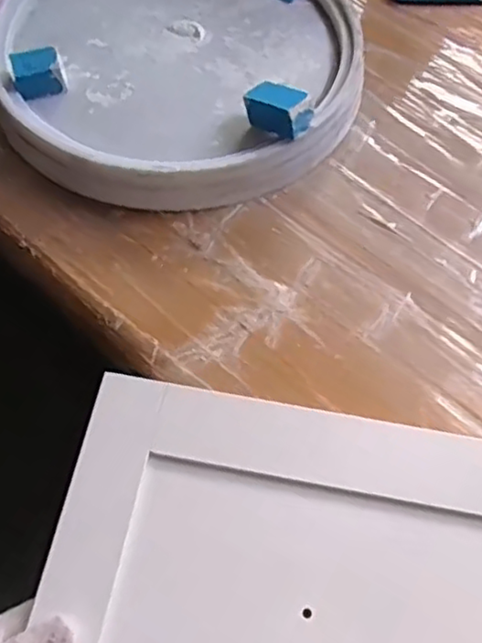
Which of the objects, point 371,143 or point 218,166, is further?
point 371,143

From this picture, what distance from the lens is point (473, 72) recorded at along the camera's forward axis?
56.7 centimetres

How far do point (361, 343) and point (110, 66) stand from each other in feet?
0.979

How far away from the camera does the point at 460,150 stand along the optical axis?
20.45 inches

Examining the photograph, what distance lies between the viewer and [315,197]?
49.5 cm

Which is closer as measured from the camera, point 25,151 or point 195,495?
point 195,495

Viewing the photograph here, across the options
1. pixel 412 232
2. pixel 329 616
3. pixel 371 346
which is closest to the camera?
pixel 329 616

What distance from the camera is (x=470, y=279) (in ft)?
1.518

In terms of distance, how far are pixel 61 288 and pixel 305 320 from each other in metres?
0.168

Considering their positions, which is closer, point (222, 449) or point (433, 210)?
point (222, 449)

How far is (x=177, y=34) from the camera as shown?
54.6 cm

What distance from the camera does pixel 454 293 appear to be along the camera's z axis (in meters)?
0.457

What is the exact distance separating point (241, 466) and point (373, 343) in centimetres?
11.9

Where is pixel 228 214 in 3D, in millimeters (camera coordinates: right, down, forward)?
(-9, -78, 485)

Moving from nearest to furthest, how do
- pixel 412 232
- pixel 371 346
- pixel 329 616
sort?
pixel 329 616 < pixel 371 346 < pixel 412 232

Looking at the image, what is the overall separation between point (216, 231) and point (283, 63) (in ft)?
0.535

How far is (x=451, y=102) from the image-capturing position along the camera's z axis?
546 mm

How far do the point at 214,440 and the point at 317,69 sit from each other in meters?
0.313

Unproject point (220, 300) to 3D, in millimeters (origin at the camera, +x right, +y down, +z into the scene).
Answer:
(-13, -14, 449)

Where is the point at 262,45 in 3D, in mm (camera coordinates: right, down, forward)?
(18, -227, 542)

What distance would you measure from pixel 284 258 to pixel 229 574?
0.209 m

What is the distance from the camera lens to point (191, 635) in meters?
0.378

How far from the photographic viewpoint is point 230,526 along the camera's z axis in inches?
15.62
